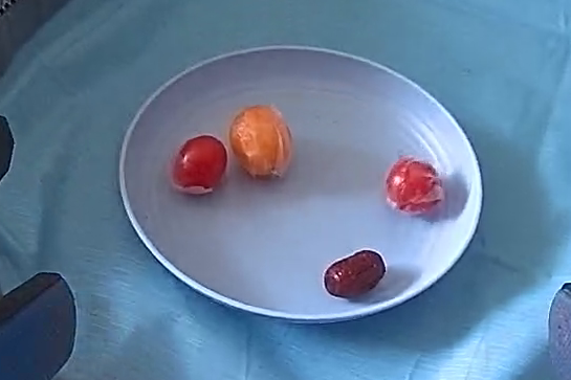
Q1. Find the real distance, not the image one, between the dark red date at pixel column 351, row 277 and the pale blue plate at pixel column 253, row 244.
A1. 59 mm

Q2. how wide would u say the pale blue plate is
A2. 198 mm

